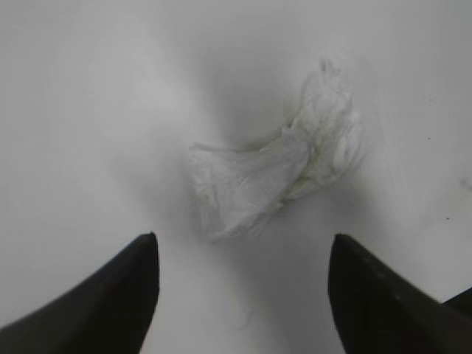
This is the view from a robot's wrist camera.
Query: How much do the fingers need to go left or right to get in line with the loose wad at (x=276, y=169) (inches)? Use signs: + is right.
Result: 0.7
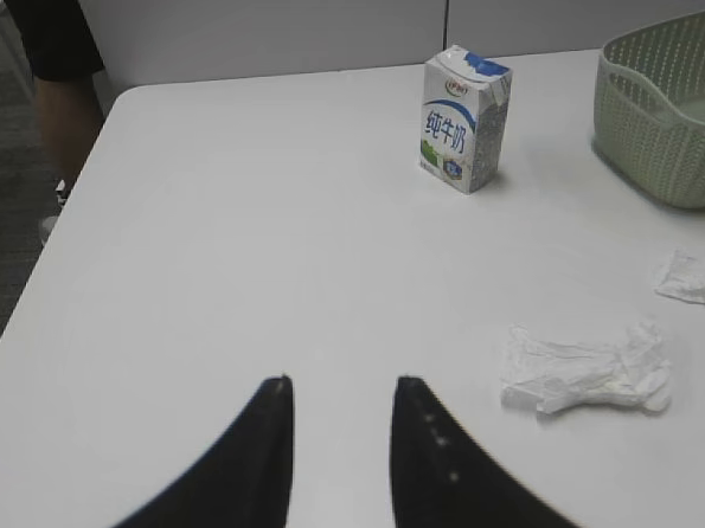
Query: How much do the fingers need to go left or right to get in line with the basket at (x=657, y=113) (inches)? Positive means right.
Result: 9.5
